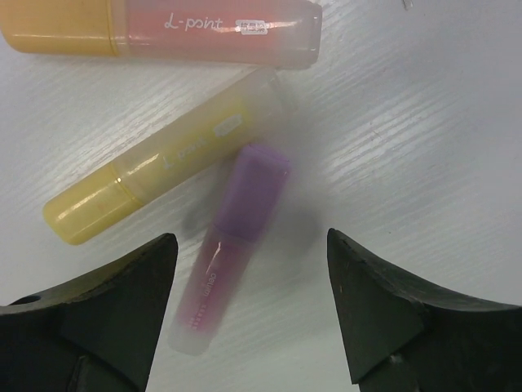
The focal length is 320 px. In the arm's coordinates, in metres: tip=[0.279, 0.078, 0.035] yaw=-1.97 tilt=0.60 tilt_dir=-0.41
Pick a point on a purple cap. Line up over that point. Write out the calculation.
Purple cap: at (259, 175)
Spot straight below the gripper: (251, 240)
Gap right in the image ≈ 0.005 m
Gap up in the image ≈ 0.031 m
Image right, in the arm's axes = (cos(yaw), sin(yaw)) = (cos(-1.97), sin(-1.97)) = (-0.389, -0.921)
Image up, in the arm's axes = (-sin(yaw), cos(yaw)) = (0.921, -0.389)
Move = gap right × image right + gap up × image up = 0.005 × (-0.389, -0.921) + 0.031 × (0.921, -0.389) = (0.027, -0.017) m
New position = tip + move = (0.279, 0.078) + (0.027, -0.017) = (0.306, 0.061) m
Distance to move = √(0.027² + (-0.017)²) = 0.032 m
Lined up to begin with (within 0.02 m)? 0.032 ≥ 0.02, so no
